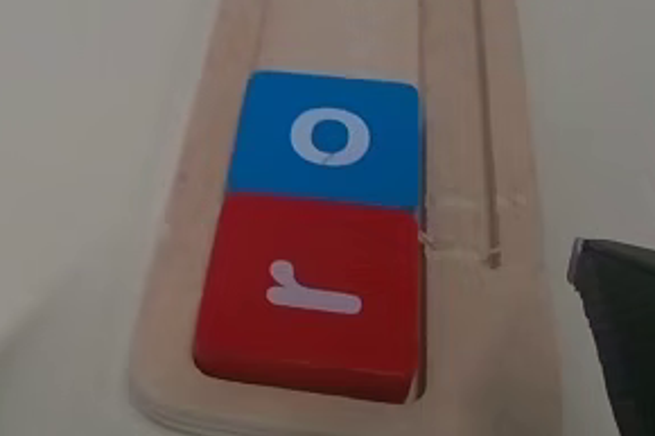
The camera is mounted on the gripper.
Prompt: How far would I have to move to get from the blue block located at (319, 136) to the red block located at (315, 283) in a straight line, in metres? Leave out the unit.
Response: 0.032

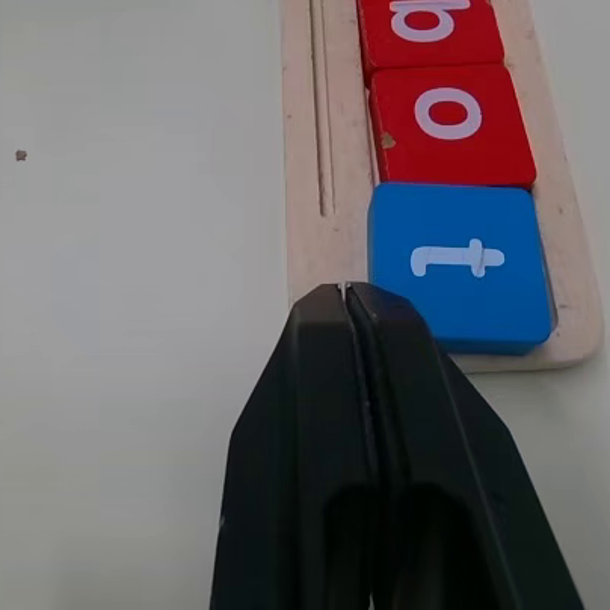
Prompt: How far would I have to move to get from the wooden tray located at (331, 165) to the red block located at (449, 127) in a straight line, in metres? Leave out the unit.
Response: 0.029

